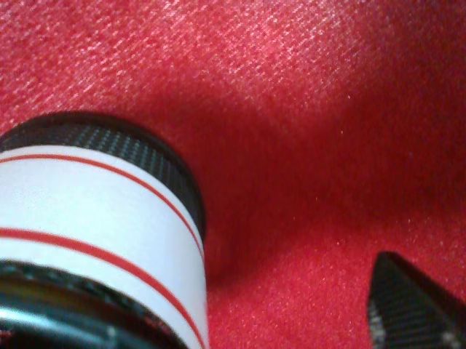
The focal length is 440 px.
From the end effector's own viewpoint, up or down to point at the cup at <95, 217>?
up

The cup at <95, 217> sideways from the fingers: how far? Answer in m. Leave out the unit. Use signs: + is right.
-0.032

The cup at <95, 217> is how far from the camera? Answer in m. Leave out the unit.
0.089

